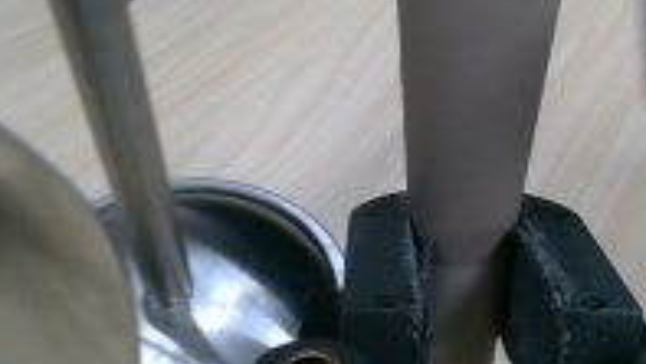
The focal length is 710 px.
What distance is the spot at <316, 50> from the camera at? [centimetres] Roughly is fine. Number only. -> 42
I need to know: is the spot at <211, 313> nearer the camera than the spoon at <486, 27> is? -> no
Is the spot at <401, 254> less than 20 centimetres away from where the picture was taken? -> yes
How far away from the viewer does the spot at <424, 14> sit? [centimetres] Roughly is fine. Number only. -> 7
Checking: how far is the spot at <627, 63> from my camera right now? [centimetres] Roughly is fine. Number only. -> 41
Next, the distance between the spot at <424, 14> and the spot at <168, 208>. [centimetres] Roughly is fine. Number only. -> 19
